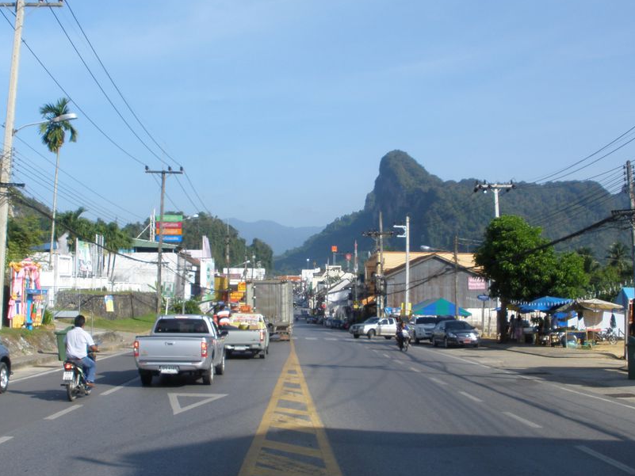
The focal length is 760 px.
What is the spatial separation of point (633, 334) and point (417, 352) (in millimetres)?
11760

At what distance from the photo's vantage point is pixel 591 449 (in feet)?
36.4

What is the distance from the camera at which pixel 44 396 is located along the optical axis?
17048mm

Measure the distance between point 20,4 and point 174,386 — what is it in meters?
15.4

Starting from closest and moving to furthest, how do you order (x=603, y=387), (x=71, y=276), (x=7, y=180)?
1. (x=603, y=387)
2. (x=7, y=180)
3. (x=71, y=276)

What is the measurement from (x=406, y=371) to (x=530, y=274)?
20.7m

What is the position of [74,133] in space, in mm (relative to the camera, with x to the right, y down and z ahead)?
(-22087, -9501, 68905)

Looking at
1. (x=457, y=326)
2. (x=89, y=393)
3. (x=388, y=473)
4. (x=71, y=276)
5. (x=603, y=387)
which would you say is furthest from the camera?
(x=71, y=276)

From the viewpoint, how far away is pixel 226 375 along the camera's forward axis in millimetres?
22424

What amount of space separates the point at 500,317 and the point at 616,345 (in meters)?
7.60

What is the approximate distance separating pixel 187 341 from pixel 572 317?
36058 mm

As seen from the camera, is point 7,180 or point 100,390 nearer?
point 100,390

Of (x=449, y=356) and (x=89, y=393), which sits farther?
(x=449, y=356)

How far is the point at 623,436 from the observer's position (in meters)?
12.4

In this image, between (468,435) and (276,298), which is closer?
(468,435)

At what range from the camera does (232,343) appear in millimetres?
29716

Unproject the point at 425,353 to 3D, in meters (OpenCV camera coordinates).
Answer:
(5.35, 5.74, 37.81)

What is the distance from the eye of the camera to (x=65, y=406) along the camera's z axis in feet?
49.9

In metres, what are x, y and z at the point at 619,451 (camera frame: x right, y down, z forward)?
(4.37, 3.08, 11.03)

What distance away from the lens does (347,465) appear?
31.5ft

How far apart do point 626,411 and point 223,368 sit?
488 inches

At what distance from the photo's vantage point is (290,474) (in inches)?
356

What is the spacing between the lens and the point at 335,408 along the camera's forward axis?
1526 cm
